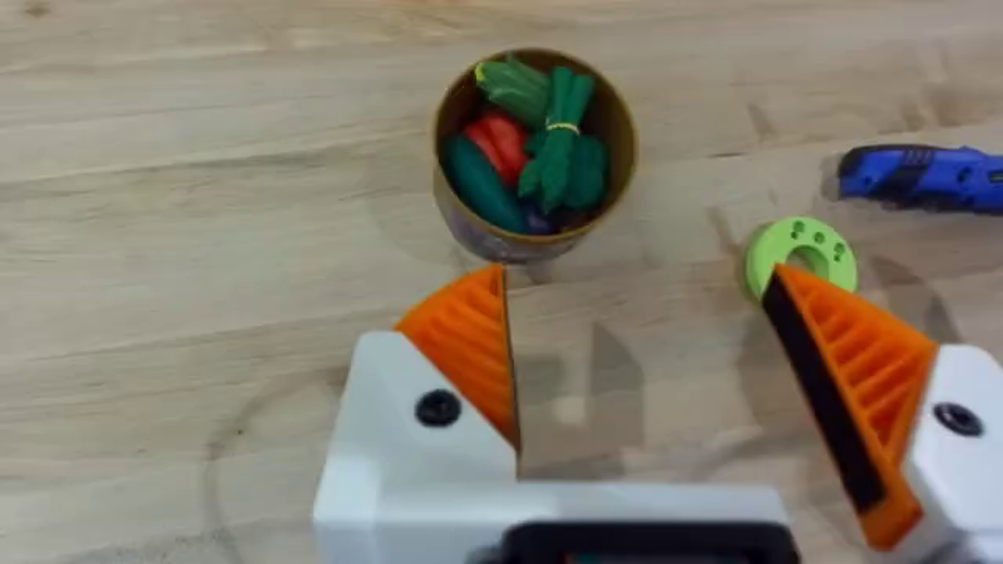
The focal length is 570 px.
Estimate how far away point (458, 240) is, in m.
0.449
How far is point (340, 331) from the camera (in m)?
0.449
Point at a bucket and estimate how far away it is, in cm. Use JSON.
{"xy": [499, 245], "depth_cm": 39.3}
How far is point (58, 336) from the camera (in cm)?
42.2
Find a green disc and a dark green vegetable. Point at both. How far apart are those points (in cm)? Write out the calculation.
Green disc: at (803, 237), depth ≈ 44.6 cm
Dark green vegetable: at (475, 180), depth ≈ 38.7 cm
Gap across the image ≈ 25.6 cm
Depth gap = 44.6 - 38.7 = 5.9 cm
Total distance = sqrt(gap across the image^2 + depth gap^2) = sqrt(25.6^2 + 5.9^2) = 26.3 cm
